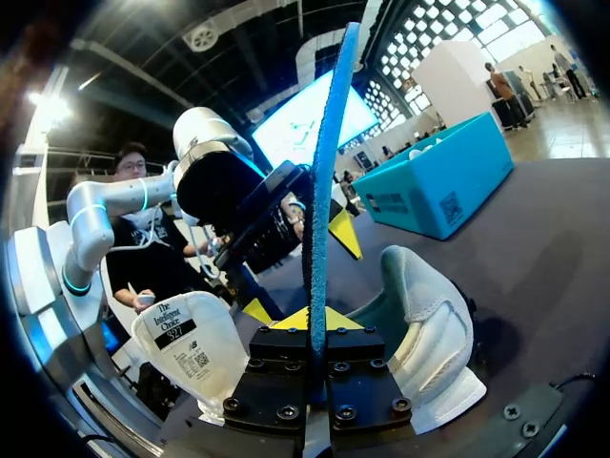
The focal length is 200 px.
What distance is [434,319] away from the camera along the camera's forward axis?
78 millimetres

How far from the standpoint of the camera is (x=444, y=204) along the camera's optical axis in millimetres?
272

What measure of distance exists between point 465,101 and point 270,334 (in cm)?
611.3

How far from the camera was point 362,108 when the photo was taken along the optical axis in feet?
4.520

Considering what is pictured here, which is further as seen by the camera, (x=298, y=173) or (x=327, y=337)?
(x=298, y=173)

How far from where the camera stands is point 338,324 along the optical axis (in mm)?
93

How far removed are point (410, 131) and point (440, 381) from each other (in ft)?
24.303

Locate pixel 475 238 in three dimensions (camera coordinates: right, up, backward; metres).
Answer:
(0.230, -0.005, -0.229)

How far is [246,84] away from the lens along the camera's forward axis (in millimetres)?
4181

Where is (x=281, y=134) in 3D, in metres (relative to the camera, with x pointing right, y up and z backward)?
(-0.336, 0.919, -1.653)

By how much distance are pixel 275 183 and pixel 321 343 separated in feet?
0.452

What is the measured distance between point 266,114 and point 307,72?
6.129 ft

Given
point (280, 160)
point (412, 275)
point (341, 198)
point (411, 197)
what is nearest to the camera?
point (412, 275)

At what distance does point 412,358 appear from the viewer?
71mm

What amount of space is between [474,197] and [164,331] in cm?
43.7

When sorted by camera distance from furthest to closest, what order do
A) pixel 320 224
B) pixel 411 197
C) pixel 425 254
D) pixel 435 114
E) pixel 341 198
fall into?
pixel 435 114 > pixel 341 198 > pixel 411 197 > pixel 425 254 > pixel 320 224

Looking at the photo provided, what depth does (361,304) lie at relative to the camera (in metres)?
0.287

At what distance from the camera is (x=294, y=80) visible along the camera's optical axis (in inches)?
193.61

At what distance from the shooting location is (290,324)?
0.296ft

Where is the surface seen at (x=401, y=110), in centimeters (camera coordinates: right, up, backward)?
(299.7, 447.7, -577.4)

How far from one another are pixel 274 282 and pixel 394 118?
7538 millimetres

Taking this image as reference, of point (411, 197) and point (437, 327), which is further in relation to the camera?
point (411, 197)

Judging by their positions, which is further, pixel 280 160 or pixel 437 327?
pixel 280 160
